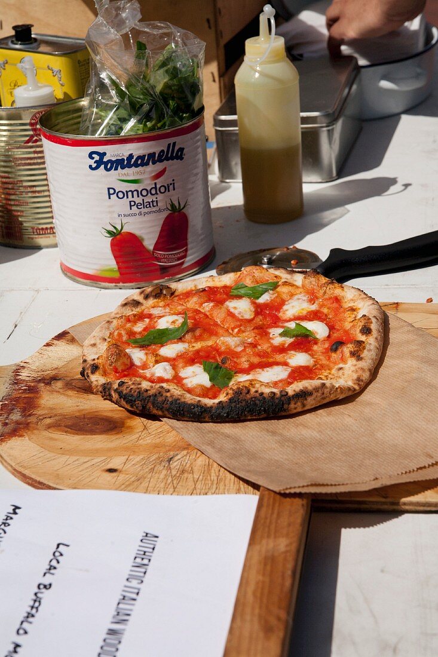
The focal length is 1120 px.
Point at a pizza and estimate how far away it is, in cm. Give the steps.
Position in the image: (236, 346)
Opposite edges: (83, 361), (380, 332)
Apparent size = sqrt((380 - 83)^2 + (361 - 332)^2) = 298 px
Real size: about 27.2 cm
Distance from the camera = focal length * real size / apparent size = 1120 * 27.2 / 298 = 102.2 cm
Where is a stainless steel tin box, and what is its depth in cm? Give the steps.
Position in the image: (316, 120)
Opposite edges: (219, 163), (358, 95)
Apparent size = sqrt((358 - 219)^2 + (163 - 95)^2) = 155 px
Real size: about 20.0 cm
Distance from the camera = focal length * real size / apparent size = 1120 * 20.0 / 155 = 144.5 cm
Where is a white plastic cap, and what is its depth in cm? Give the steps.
Position in the image: (265, 40)
Opposite edges: (260, 63), (270, 5)
Apparent size = sqrt((270 - 260)^2 + (63 - 5)^2) = 59 px
Real size: about 6.4 cm
Distance from the camera = focal length * real size / apparent size = 1120 * 6.4 / 59 = 121.5 cm
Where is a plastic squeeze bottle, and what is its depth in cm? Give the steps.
Position in the image: (32, 87)
Opposite edges: (23, 57), (38, 104)
Apparent size = sqrt((38 - 23)^2 + (104 - 57)^2) = 49 px
Real size: about 5.4 cm
Distance from the camera = focal length * real size / apparent size = 1120 * 5.4 / 49 = 123.4 cm
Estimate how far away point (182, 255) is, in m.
1.185
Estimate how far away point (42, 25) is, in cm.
162.1
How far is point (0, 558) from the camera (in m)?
0.843
